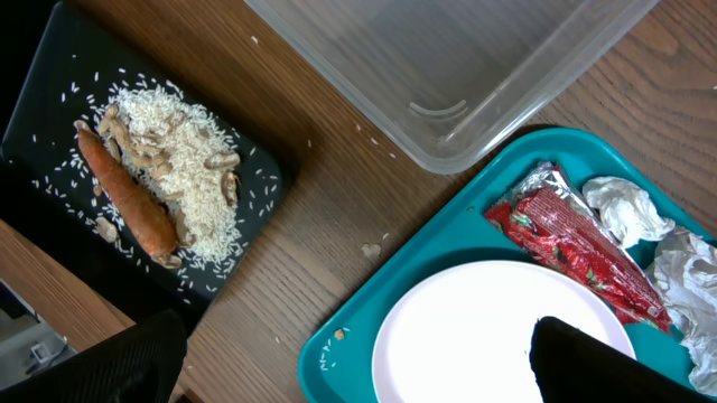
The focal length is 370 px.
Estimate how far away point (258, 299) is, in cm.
32.1
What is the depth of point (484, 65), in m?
0.250
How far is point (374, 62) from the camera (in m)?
0.263
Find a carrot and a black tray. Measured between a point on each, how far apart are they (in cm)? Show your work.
Carrot: pixel (128, 196), depth: about 29.1 cm
Black tray: pixel (46, 133), depth: about 32.3 cm
Difference across the image: about 11.0 cm
Depth difference = 32.3 - 29.1 = 3.2 cm
Distance = sqrt(difference across the image^2 + depth difference^2) = sqrt(11.0^2 + 3.2^2) = 11.5 cm
